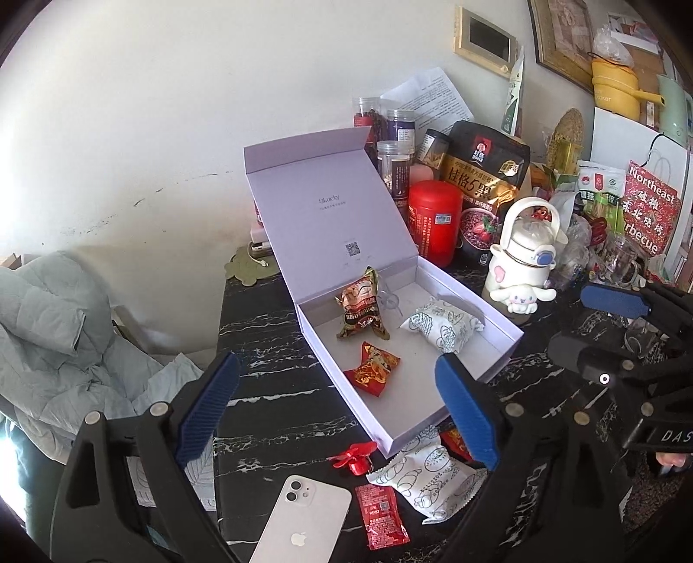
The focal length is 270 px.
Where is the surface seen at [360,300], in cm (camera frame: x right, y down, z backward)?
(2.9, 3.1, -35.5)

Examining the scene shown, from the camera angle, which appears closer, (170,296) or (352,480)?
(352,480)

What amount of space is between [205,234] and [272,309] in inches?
11.52

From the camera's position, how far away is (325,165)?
1.405ft

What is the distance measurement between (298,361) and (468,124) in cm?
54.0

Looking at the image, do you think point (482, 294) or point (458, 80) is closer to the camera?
point (482, 294)

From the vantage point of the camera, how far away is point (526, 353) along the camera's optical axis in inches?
12.39

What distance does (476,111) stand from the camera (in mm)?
522

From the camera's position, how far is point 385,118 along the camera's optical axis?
18.43 inches

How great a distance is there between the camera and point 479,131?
1.330 ft

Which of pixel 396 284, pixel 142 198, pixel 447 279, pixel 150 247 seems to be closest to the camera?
pixel 447 279

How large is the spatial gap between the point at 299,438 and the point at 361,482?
3.48 inches

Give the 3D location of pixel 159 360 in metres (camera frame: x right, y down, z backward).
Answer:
(-0.557, 0.258, -0.665)

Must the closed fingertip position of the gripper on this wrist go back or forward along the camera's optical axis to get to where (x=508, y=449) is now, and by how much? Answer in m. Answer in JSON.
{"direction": "back", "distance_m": 0.081}

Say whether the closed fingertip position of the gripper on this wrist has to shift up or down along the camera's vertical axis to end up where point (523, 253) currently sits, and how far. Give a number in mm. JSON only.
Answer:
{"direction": "up", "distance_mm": 67}

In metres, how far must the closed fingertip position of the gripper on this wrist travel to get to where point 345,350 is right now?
0.237

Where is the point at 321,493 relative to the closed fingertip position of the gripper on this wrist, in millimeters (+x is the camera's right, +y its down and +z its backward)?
(-17, 182, -71)

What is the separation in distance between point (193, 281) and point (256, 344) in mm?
379

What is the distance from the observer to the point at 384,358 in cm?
31.9

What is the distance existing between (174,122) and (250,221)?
29.9 centimetres

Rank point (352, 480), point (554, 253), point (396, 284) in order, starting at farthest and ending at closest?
point (396, 284)
point (554, 253)
point (352, 480)

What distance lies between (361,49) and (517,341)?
1.995 feet

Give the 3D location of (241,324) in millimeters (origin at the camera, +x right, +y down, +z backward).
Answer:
(-161, 78, -415)

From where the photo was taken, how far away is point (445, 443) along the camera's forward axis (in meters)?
0.220

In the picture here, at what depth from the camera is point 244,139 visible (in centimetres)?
48.1

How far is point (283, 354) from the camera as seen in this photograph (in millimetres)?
364

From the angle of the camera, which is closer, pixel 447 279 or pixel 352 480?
pixel 352 480
